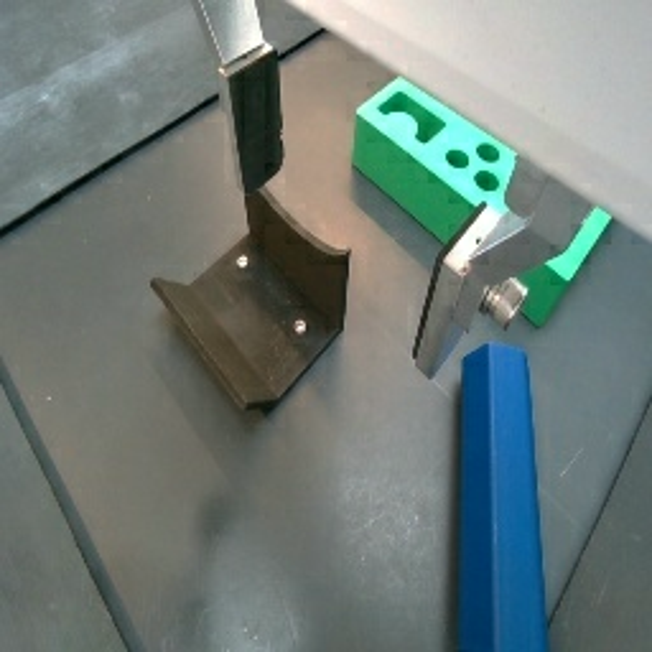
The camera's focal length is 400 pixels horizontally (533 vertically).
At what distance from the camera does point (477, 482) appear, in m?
0.252 m
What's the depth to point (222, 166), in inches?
17.1 in
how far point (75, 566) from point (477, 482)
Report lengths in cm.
25.9 cm
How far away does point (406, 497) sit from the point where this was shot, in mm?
283 mm
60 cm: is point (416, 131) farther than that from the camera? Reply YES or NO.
NO
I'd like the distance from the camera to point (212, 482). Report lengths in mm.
286 mm
